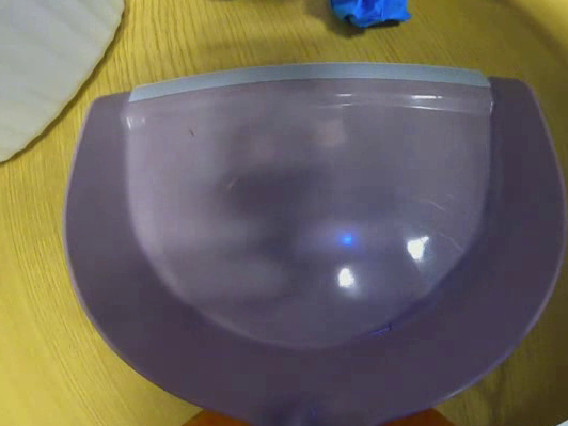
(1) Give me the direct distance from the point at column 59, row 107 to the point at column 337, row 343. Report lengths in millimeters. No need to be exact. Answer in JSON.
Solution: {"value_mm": 205}
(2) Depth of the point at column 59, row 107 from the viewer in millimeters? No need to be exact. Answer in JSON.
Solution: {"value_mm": 156}
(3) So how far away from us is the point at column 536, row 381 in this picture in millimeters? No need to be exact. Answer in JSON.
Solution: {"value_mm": 134}
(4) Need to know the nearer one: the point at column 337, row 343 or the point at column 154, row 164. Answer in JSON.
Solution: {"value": "point at column 337, row 343"}
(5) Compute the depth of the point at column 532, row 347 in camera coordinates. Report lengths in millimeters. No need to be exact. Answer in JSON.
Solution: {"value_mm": 137}
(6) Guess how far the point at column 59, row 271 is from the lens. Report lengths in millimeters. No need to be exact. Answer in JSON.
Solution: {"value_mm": 155}
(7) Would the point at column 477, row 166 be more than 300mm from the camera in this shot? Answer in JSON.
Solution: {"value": false}
